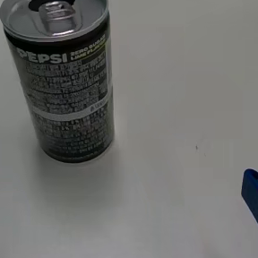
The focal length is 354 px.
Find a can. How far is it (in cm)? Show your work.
Position in the image: (63, 68)
Edge pixels: (20, 81), (110, 59)
Size in the image = sqrt((110 - 20)^2 + (81 - 59)^2) = 93 px
Real size: about 4.7 cm
Depth = focal length * real size / size in the image = 354 * 4.7 / 93 = 17.9 cm
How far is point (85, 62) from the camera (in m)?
0.167
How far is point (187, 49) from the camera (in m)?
0.296
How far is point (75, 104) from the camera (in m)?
0.183
